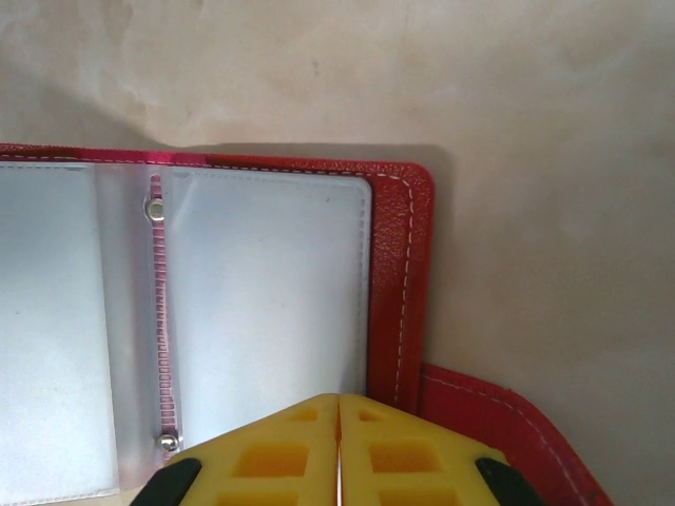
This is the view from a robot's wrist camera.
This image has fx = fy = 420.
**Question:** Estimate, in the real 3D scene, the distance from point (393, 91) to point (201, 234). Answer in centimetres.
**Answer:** 5.7 centimetres.

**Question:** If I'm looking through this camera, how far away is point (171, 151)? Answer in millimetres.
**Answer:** 115 millimetres.

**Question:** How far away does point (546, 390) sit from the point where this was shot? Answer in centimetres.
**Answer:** 7.7 centimetres.

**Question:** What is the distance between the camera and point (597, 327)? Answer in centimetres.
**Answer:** 7.1 centimetres.

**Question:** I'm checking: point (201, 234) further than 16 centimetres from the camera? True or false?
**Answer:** False.

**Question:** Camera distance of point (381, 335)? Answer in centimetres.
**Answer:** 9.0 centimetres.

